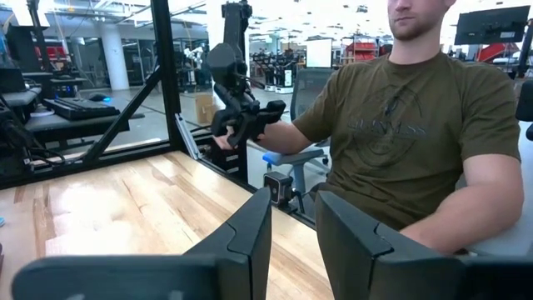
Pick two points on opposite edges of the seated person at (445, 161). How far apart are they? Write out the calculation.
True size: about 43.7 cm
Endpoints: (349, 65), (509, 226)
Size in pixels = sqrt((509 - 349)^2 + (226 - 65)^2) = 227 px
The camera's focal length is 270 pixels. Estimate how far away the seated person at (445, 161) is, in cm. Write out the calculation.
Depth = focal length * true size / size in pixels = 270 * 43.7 / 227 = 52.0 cm
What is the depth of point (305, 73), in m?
1.346
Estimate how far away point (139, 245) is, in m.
0.389
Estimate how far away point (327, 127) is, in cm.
68.2
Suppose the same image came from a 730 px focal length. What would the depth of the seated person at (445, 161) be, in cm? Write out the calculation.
Depth = focal length * true size / size in pixels = 730 * 43.7 / 227 = 140.5 cm
